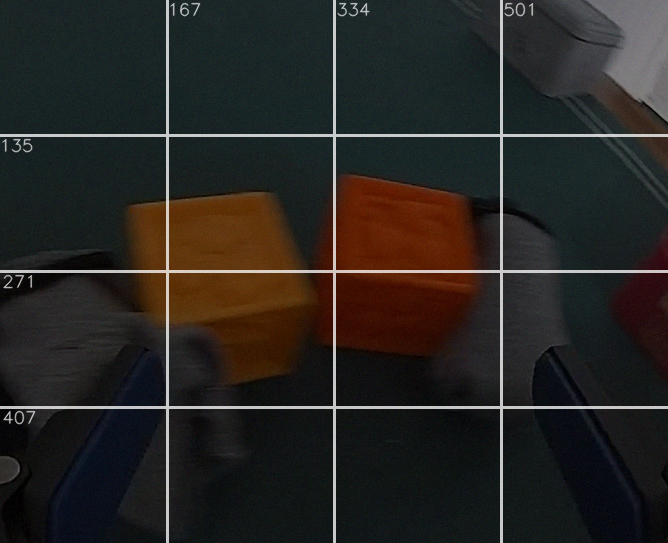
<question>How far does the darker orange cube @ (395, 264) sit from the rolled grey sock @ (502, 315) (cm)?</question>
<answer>approximately 4.5cm</answer>
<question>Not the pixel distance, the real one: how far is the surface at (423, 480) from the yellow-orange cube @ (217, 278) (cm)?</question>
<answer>approximately 11.5cm</answer>
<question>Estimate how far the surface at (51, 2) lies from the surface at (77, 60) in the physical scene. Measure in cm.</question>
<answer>approximately 8.8cm</answer>
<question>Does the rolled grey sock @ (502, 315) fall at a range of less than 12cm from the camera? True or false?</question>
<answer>false</answer>
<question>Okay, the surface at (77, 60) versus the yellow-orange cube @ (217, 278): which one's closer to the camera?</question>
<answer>the yellow-orange cube @ (217, 278)</answer>
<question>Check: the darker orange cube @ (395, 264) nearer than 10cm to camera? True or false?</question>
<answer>false</answer>
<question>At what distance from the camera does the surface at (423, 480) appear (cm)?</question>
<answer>approximately 22.1cm</answer>
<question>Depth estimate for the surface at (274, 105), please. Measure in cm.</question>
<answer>approximately 34.3cm</answer>
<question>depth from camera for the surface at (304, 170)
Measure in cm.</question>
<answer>approximately 31.2cm</answer>
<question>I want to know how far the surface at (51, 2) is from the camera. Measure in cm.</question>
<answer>approximately 36.4cm</answer>
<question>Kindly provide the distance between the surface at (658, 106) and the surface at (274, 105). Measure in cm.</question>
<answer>approximately 168.5cm</answer>
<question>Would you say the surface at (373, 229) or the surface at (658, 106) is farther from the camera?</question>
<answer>the surface at (658, 106)</answer>
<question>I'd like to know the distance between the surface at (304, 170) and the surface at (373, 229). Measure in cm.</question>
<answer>approximately 10.0cm</answer>
